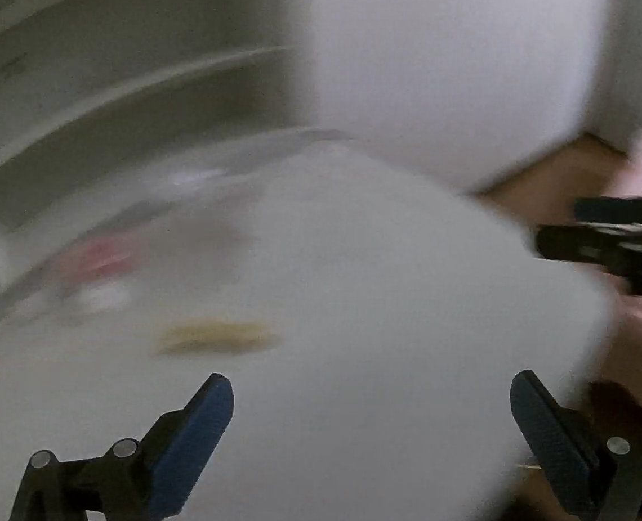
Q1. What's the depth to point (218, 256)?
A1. Its depth is about 28.4 cm.

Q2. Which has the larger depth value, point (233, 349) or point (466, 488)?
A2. Farther: point (233, 349)

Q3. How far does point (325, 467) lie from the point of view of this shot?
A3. Roughly 15.9 cm.

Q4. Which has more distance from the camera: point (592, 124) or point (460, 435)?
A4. I think point (592, 124).

